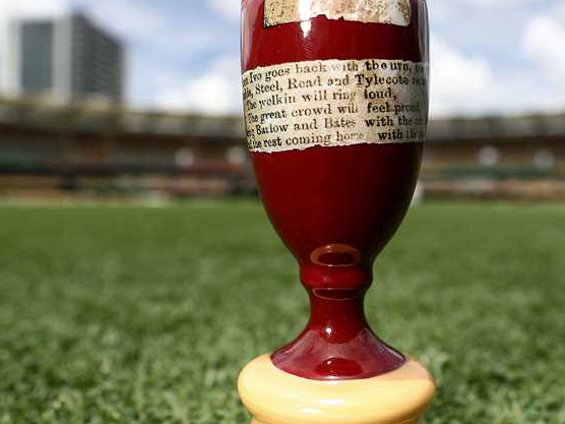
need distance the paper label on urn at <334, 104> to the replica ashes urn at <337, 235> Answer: approximately 3.0 cm
